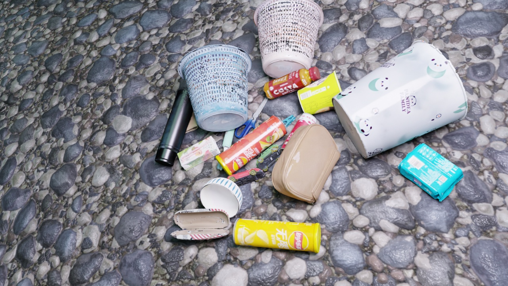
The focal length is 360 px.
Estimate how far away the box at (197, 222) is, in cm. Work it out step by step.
Endpoints: (175, 223), (231, 223)
True span ≈ 15.2 cm
Span in pixels = 231 - 175 = 56 px
Distance from the camera = focal length * true span / span in pixels = 360 * 15.2 / 56 = 97.7 cm
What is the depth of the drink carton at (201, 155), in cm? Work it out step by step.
Endpoints: (179, 162), (216, 143)
True span ≈ 12.7 cm
Span in pixels = sqrt((216 - 179)^2 + (162 - 143)^2) = 42 px
Distance from the camera = focal length * true span / span in pixels = 360 * 12.7 / 42 = 108.9 cm
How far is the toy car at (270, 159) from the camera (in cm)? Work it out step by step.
Endpoints: (281, 144), (258, 168)
True span ≈ 9.4 cm
Span in pixels = sqrt((281 - 258)^2 + (168 - 144)^2) = 33 px
Distance from the camera = focal length * true span / span in pixels = 360 * 9.4 / 33 = 102.5 cm
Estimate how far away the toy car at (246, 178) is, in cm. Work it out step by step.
Endpoints: (232, 181), (263, 171)
True span ≈ 9.3 cm
Span in pixels = sqrt((263 - 232)^2 + (181 - 171)^2) = 33 px
Distance from the camera = focal length * true span / span in pixels = 360 * 9.3 / 33 = 101.5 cm
